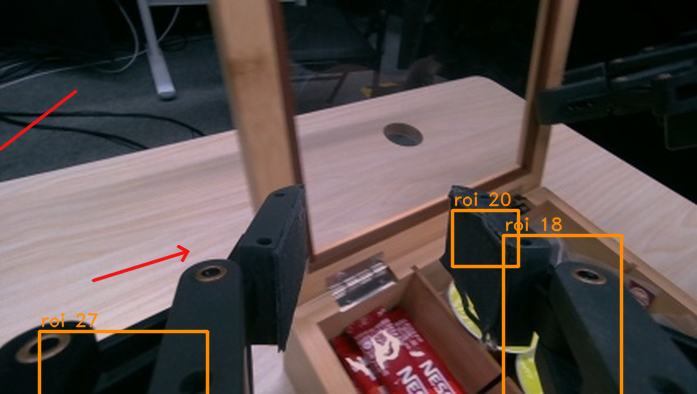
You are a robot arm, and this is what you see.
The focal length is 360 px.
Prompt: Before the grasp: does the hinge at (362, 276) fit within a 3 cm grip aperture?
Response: Yep

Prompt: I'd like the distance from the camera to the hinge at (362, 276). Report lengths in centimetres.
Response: 20.2 cm

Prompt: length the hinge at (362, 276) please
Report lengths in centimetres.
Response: 3.8 cm

